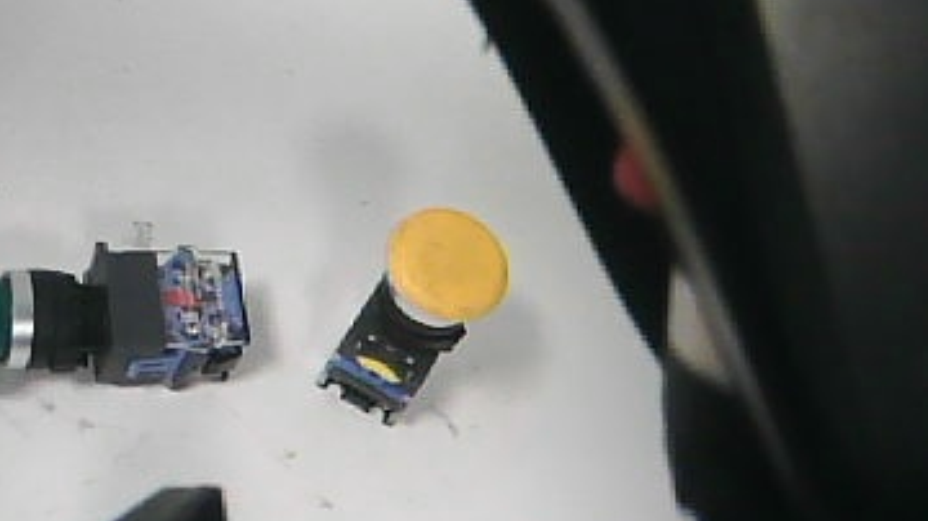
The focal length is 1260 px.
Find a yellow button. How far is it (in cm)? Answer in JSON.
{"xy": [447, 259], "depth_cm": 37.2}
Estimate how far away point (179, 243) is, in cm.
42.1
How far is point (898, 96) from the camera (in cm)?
6.1
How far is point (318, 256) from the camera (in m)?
0.442
